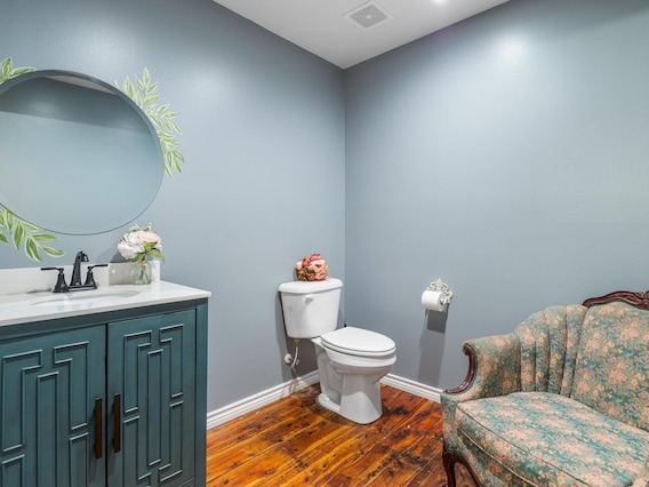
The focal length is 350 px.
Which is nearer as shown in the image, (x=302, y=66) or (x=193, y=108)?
(x=193, y=108)

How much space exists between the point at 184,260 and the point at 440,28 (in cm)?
221

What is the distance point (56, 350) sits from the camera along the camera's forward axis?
115 cm

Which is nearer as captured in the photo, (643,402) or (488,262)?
(643,402)

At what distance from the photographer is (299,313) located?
2.37 metres

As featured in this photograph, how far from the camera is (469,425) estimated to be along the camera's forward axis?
4.58 feet

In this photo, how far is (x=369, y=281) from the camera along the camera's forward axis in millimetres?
2786

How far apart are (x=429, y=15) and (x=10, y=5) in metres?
2.13

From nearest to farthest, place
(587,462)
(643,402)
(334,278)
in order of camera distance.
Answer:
(587,462) < (643,402) < (334,278)

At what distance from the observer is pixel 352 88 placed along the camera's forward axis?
288 centimetres

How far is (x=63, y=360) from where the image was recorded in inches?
45.8

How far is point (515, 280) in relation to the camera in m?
2.06

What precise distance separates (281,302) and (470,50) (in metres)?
2.07

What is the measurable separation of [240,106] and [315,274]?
1.22 meters

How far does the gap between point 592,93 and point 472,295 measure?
127cm

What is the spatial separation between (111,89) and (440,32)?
2.04 m

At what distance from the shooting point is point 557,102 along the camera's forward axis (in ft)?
6.23

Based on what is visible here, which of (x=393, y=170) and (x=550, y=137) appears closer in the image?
(x=550, y=137)

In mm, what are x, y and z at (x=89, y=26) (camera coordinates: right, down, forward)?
(-1103, -1018, 1663)

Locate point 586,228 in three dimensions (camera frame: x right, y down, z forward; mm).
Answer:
(1375, -81, 1820)

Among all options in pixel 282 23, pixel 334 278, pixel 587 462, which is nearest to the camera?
pixel 587 462

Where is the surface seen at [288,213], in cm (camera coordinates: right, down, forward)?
(-26, -22, 252)

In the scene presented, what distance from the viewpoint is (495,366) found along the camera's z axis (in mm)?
1597
